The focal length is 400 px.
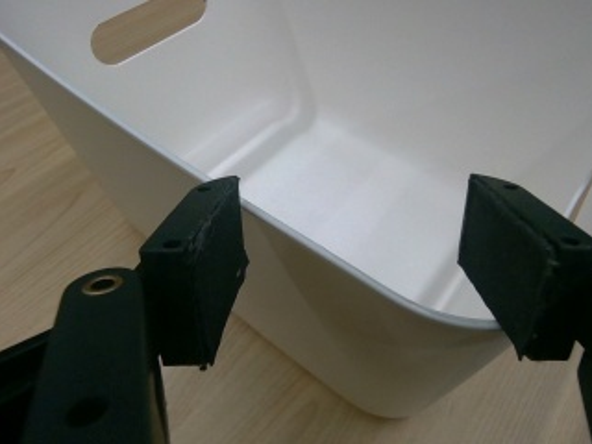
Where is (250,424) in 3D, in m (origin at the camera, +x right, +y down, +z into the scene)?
(-0.023, 0.106, 0.211)

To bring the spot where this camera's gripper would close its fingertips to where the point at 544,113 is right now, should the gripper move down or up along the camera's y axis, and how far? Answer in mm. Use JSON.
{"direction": "up", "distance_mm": 65}

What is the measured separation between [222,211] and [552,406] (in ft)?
0.723

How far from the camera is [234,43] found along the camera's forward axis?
0.316m

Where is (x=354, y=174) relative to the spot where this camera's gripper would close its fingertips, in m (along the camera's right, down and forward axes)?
(0.031, -0.032, 0.203)

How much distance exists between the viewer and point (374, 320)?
103 mm

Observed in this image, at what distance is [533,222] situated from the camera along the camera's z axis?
0.250 ft

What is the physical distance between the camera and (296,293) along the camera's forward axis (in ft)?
0.444

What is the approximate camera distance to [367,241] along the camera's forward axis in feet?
0.897

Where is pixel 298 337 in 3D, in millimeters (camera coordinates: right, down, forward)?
(1, 51, 177)

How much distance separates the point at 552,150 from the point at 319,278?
0.710 ft

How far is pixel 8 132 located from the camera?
35.6cm

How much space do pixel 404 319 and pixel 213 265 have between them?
0.148ft

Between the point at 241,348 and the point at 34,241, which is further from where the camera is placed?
the point at 34,241

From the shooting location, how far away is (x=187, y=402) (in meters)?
0.219

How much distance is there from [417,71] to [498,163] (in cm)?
8.9

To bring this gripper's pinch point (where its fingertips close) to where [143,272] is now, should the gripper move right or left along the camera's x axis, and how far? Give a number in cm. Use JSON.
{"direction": "left", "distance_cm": 4.2}

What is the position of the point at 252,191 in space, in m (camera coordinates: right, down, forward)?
(-0.032, -0.023, 0.304)

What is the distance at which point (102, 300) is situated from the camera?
0.069m

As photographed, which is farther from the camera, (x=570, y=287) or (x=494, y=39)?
(x=494, y=39)

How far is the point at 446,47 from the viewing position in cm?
26.6

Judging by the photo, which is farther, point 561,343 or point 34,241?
point 34,241

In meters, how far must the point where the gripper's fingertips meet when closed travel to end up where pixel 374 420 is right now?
0.152

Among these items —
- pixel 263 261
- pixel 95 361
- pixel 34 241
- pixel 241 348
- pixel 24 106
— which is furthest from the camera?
pixel 24 106

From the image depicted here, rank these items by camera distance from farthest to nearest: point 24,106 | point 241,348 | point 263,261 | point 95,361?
point 24,106 → point 241,348 → point 263,261 → point 95,361

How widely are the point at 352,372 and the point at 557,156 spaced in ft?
0.631

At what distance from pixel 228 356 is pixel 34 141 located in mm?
254
